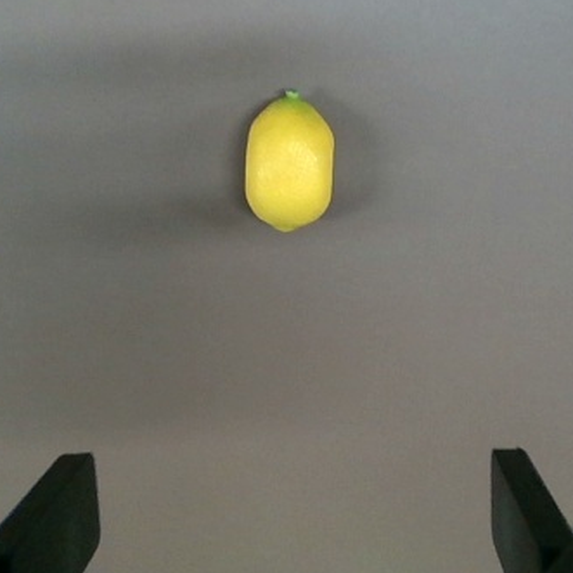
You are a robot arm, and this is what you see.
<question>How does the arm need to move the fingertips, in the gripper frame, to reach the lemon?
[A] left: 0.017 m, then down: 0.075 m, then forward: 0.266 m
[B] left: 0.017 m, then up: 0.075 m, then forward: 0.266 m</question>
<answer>[B]</answer>
